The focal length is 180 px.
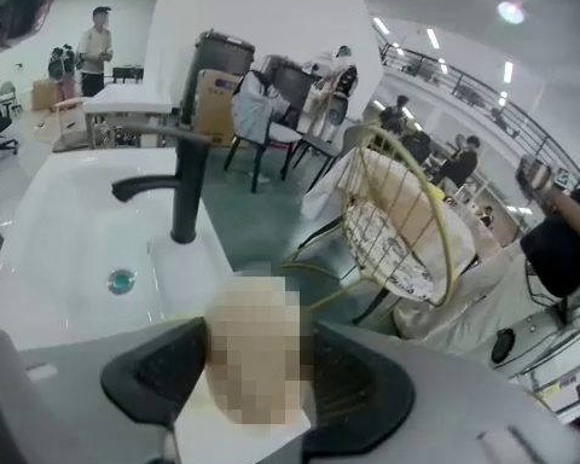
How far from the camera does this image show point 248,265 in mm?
891

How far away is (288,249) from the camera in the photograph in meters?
1.101

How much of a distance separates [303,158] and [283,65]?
1.151 m

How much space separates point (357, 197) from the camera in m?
0.812

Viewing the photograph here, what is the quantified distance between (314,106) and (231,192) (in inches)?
86.60

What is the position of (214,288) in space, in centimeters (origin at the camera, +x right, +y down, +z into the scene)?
(-11.1, 8.5, 25.0)

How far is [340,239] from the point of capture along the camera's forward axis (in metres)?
1.443

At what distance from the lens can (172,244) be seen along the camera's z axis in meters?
0.265

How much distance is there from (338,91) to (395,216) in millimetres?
2497

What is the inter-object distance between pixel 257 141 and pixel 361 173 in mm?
685

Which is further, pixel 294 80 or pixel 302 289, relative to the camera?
pixel 294 80

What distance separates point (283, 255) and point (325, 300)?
19.86 inches

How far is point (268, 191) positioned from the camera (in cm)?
143.0

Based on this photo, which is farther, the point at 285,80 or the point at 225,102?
the point at 285,80

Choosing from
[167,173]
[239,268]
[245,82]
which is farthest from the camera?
[245,82]

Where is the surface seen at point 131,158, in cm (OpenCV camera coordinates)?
(-41.1, -20.0, 35.0)

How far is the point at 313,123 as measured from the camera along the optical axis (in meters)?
2.627

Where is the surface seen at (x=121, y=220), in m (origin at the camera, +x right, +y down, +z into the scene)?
(-0.404, -0.029, 0.326)

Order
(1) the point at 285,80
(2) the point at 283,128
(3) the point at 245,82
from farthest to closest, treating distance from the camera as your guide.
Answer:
(1) the point at 285,80 → (2) the point at 283,128 → (3) the point at 245,82

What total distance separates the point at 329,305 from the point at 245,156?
150.1 cm

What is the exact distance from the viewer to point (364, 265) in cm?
48.2

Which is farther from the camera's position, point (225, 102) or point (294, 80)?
point (294, 80)

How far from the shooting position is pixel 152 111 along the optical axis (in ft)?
2.167
